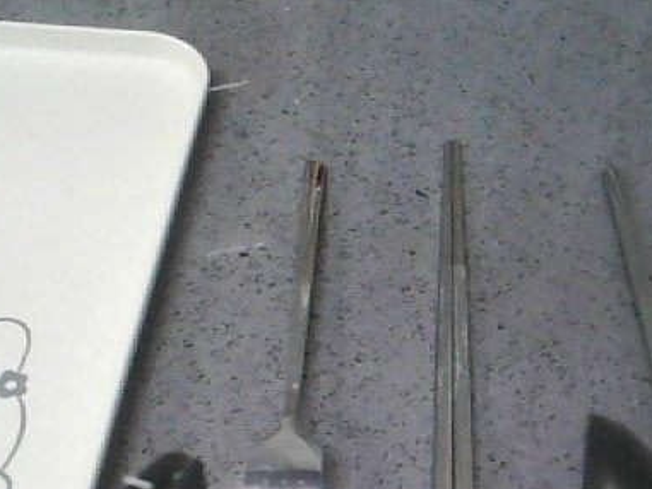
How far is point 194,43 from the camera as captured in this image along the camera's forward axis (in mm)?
424

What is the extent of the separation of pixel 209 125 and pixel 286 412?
0.503 feet

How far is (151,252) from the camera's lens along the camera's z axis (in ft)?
1.081

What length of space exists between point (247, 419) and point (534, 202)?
0.501ft

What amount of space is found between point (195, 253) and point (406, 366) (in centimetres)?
9.6

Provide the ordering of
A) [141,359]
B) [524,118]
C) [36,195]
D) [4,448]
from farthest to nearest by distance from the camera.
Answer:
[524,118]
[36,195]
[141,359]
[4,448]

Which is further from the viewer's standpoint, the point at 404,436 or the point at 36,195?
the point at 36,195

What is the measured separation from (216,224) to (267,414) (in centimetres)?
9.1

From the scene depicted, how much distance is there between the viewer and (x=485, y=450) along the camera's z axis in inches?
10.91

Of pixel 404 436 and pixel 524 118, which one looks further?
pixel 524 118

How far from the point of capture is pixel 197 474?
110 mm

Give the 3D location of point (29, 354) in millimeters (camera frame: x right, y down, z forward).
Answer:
(-103, 39, 303)

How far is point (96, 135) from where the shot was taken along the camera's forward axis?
37.7 cm

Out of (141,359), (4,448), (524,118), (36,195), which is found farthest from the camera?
(524,118)

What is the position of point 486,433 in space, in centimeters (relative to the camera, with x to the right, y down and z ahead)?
(5.5, 6.4, 28.1)

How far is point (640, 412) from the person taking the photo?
285 mm

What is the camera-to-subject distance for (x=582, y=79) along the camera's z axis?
405mm

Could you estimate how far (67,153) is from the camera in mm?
370

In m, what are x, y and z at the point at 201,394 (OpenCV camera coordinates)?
(-0.043, 0.052, 0.294)

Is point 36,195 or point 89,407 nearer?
point 89,407

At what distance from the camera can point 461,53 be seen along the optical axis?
0.419m

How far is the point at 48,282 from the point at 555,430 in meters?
0.193

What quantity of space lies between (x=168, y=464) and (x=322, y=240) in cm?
23.5
